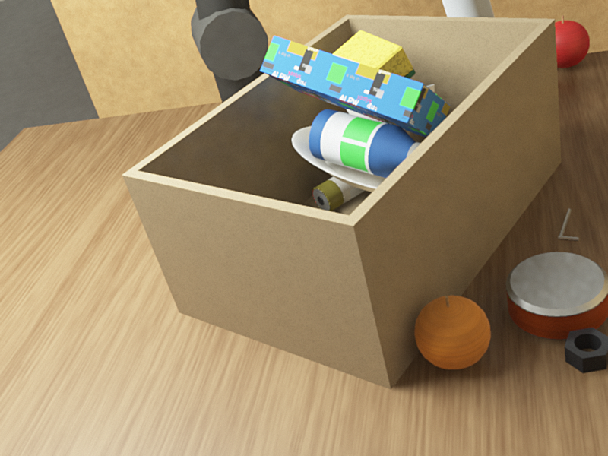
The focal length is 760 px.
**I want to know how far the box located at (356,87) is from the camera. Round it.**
about 0.70 m

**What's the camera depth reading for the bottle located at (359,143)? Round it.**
about 0.73 m

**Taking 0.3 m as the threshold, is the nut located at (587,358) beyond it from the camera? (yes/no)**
yes

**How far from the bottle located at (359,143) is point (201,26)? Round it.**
about 0.36 m

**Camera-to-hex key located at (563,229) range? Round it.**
about 0.76 m

